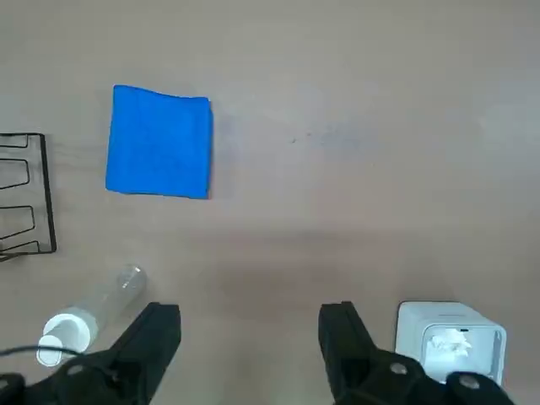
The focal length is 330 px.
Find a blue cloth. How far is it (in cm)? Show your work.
Pixel: (160, 139)
Edge pixels: (110, 138), (210, 146)
Span in pixels = √((210 - 110)² + (146 - 138)²) = 100 px
Physical span ≈ 18.1 cm
Depth = focal length × physical span / span in pixels = 330 × 18.1 / 100 = 59.7 cm
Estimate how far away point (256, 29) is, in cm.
60.1
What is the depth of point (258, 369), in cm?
68.0
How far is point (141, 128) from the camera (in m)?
0.59
